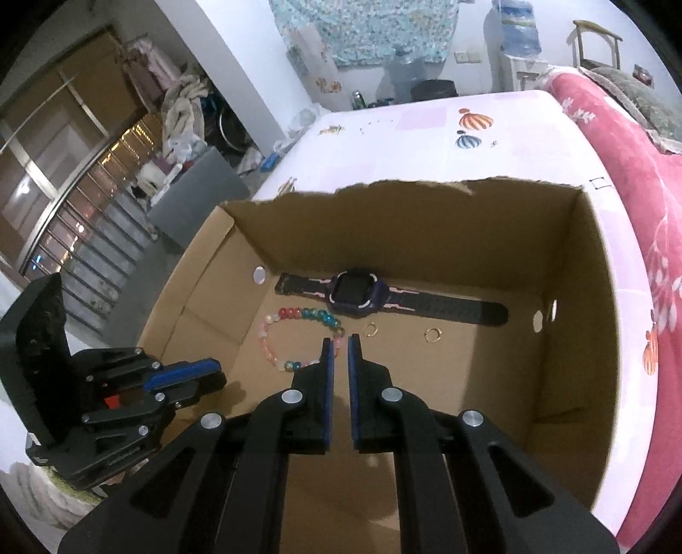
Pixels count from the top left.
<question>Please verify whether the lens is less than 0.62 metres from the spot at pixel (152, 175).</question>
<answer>No</answer>
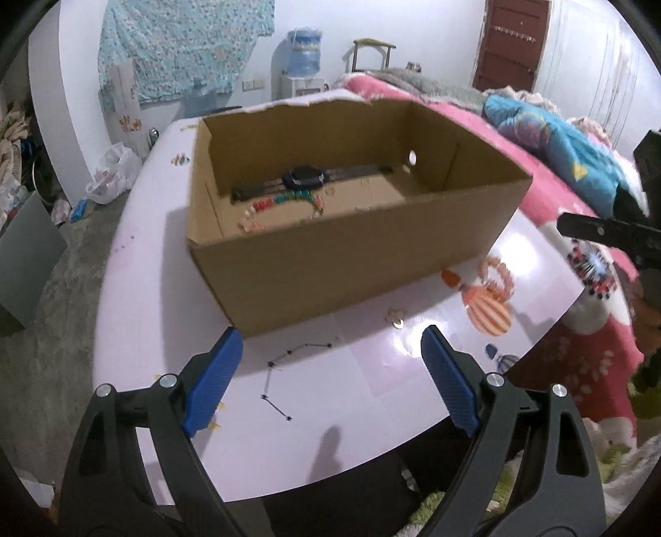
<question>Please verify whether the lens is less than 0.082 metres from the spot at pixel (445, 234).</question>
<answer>No</answer>
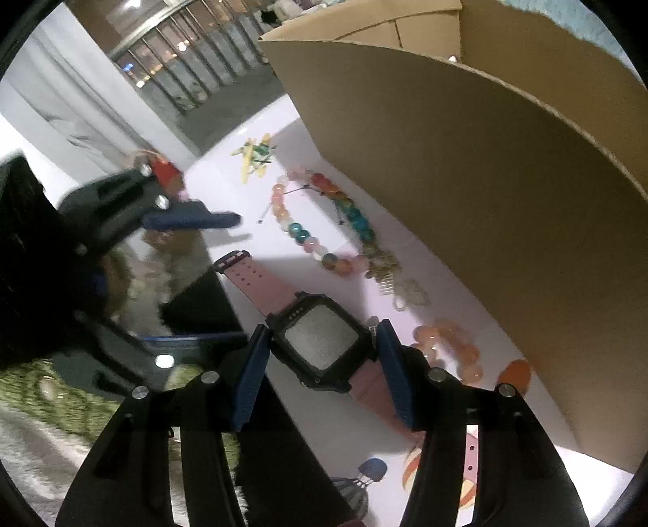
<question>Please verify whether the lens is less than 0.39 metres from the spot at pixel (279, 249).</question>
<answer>Yes</answer>
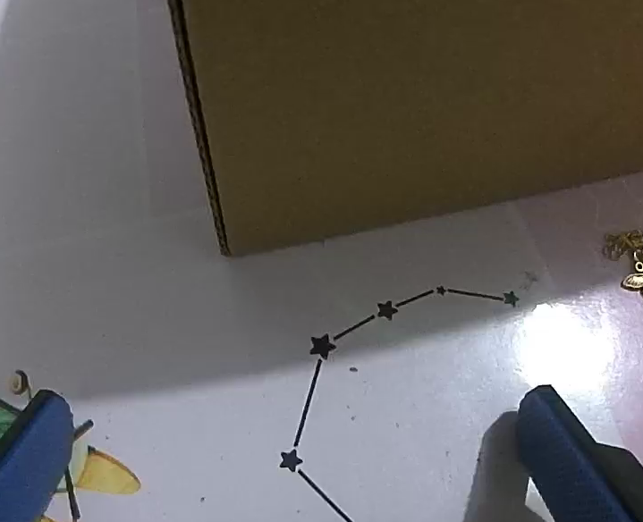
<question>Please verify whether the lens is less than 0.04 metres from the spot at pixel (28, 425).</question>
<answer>No</answer>
